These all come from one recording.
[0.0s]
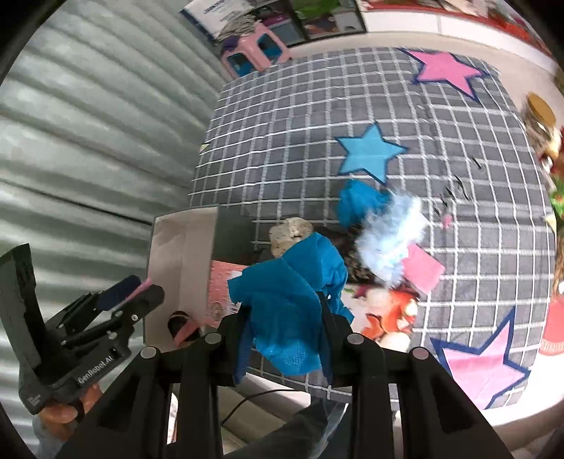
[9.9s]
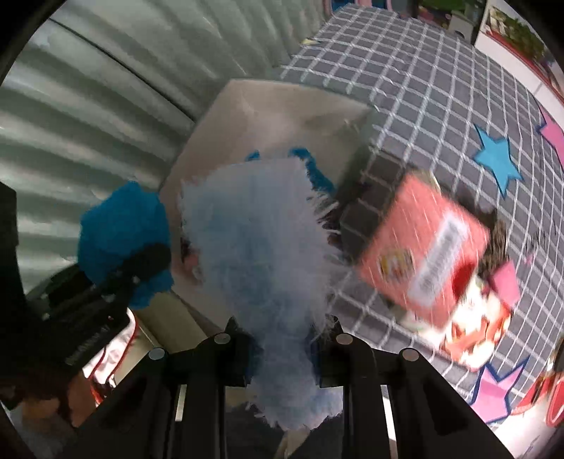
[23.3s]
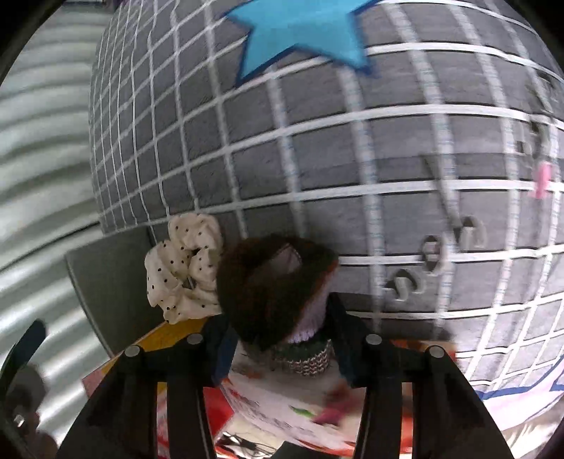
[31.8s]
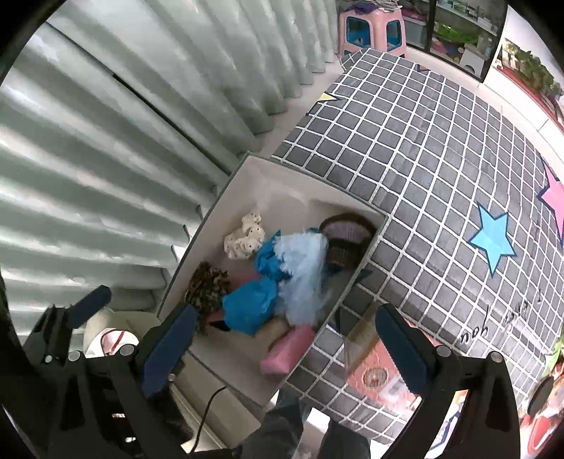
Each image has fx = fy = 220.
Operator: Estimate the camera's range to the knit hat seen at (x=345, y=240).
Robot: 270 millimeters.
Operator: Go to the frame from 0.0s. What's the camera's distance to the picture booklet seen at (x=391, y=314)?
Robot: 218 millimeters.
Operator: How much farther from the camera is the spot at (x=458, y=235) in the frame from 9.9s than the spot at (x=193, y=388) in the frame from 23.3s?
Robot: 55 millimeters.
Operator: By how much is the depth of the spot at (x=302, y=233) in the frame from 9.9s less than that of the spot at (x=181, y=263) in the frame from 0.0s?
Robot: 377 millimeters.
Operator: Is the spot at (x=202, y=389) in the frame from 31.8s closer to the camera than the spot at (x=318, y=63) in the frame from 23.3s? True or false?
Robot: False.
